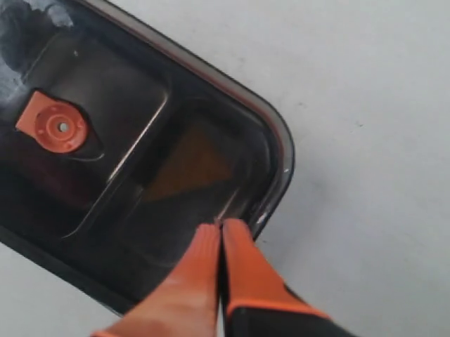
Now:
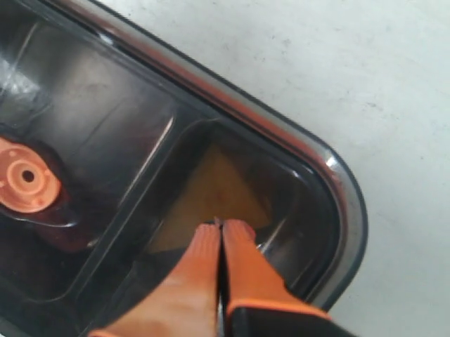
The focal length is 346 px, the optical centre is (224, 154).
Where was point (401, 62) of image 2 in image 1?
[315, 75]
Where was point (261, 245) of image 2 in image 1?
[222, 197]
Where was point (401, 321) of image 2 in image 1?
[321, 261]
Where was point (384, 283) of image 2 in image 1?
[308, 232]
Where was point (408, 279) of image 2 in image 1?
[324, 228]
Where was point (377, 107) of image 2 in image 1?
[301, 105]
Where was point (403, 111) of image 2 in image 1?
[318, 108]
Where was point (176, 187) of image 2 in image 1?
[160, 154]
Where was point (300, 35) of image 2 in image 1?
[250, 53]
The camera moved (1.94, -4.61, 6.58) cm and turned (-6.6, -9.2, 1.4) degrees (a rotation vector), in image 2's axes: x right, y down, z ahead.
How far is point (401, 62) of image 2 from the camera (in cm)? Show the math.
Same point in image 1: (315, 75)
Lens distortion: small
With the camera's turn undone = (315, 75) rotated by (6.6, 9.2, -1.4) degrees = (379, 22)
Disparity in y = 22 - 62 = -40 px
Pixels from centre = 22 - 154 = -132 px
Depth = (focal length × move down - pixels from centre × move ahead) / disparity = (346 × (-4.61) - (-132) × 6.58) / (-40) = (-1595.06 - (-868.56)) / (-40) = -726.5 / (-40) = 18.2 cm
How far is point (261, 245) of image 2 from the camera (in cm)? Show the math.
Same point in image 1: (222, 197)
Lens distortion: small
With the camera's turn undone = (222, 197) rotated by (6.6, 9.2, -1.4) degrees = (278, 156)
Disparity in y = 156 - 245 = -89 px
Pixels from centre = 156 - 154 = 2 px
Depth = (focal length × move down - pixels from centre × move ahead) / disparity = (346 × (-4.61) - 2 × 6.58) / (-89) = (-1595.06 - 13.16) / (-89) = -1608.22 / (-89) = 18.1 cm
